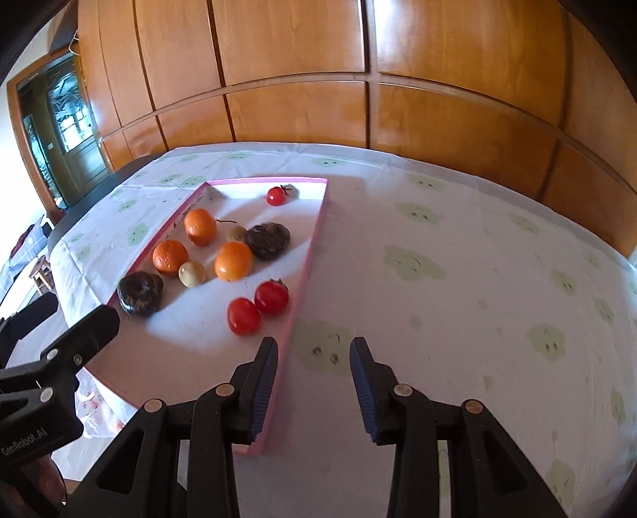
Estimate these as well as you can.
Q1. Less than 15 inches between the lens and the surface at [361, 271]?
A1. yes

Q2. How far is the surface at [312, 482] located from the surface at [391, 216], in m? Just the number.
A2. 0.285

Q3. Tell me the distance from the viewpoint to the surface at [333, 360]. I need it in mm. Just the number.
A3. 175

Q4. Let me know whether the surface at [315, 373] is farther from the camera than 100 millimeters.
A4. yes

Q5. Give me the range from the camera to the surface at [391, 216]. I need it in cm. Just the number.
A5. 28.7

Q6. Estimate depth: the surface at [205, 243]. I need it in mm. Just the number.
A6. 256

